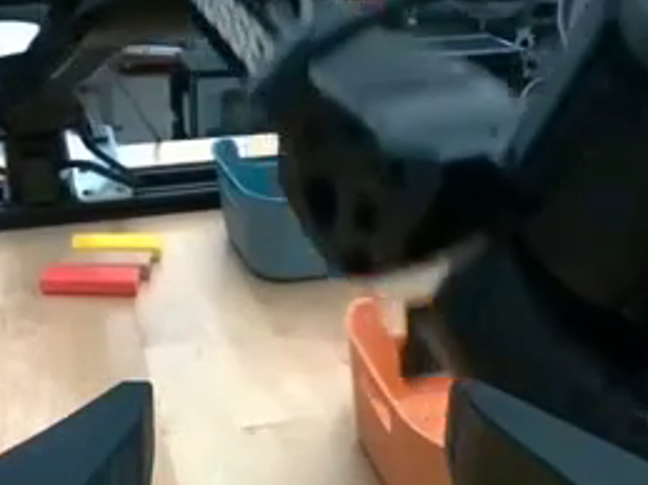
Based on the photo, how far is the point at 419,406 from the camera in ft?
1.653

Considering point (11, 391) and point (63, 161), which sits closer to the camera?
point (11, 391)

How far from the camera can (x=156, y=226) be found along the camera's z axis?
71.8 cm

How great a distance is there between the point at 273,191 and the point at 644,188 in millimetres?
557

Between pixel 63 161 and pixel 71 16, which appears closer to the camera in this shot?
pixel 71 16

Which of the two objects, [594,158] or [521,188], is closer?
[594,158]

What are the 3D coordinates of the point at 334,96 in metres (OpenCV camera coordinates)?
(0.002, -0.044, 0.245)

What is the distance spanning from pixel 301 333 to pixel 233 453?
13.5cm

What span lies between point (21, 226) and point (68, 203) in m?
0.047

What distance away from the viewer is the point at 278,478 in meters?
0.451

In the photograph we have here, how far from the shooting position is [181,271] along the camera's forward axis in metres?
0.652

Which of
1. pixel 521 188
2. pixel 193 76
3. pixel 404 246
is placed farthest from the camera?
pixel 193 76

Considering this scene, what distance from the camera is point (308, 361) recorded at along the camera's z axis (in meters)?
0.554

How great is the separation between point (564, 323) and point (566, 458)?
5.07 inches

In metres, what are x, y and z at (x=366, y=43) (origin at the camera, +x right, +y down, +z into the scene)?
(0.014, -0.069, 0.288)

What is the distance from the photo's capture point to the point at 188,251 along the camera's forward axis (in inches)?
26.89

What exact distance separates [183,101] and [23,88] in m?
1.932

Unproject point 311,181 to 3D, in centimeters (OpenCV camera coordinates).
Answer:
(-0.5, -1.9, 25.0)

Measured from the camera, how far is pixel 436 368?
24.3 cm

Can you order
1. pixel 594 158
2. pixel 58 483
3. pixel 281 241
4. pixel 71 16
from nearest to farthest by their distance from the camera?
pixel 58 483 → pixel 594 158 → pixel 71 16 → pixel 281 241

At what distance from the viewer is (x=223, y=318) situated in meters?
0.592

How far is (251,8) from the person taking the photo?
12.19 inches

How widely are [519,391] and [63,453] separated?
15.6cm
